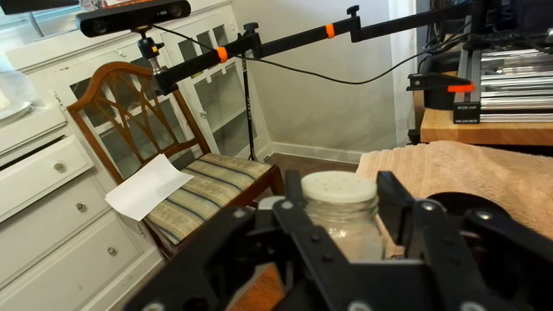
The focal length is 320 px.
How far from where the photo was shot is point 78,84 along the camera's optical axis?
3.966ft

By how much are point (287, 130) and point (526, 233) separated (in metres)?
1.983

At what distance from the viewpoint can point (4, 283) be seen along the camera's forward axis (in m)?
1.083

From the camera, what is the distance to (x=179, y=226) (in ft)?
3.478

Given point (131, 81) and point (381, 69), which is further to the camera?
point (381, 69)

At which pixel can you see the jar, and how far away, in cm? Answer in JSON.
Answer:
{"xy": [350, 231], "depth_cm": 14.6}

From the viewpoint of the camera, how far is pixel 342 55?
5.213 ft

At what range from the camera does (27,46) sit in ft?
3.475

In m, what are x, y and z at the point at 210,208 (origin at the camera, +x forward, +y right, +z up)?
(1.105, -0.239, -0.182)

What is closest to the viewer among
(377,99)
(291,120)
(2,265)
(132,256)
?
(2,265)

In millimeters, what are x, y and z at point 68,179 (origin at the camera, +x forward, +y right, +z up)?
(1156, -766, -84)

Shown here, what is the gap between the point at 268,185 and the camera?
49.36 inches

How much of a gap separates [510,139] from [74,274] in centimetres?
149.2

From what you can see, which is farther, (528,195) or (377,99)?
(377,99)

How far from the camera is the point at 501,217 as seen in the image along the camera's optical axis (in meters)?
0.117

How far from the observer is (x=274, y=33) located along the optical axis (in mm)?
1765

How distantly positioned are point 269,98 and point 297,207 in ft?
6.283

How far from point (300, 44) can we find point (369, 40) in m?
0.929
